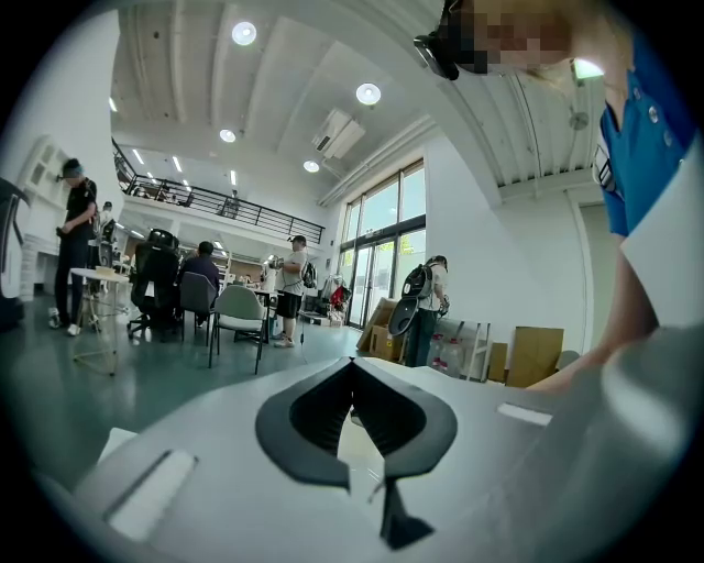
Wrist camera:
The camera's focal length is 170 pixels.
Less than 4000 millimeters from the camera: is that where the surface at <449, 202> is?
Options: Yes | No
Yes
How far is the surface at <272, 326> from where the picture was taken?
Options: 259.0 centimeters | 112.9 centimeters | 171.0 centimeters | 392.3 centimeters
259.0 centimeters
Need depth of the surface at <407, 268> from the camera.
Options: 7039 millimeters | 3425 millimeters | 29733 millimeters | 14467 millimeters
3425 millimeters
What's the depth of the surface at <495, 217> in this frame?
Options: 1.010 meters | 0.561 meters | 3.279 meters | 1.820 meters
1.820 meters
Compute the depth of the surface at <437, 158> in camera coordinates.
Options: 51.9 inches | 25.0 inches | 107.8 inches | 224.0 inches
107.8 inches
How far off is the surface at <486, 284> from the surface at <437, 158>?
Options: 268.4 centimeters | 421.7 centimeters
268.4 centimeters
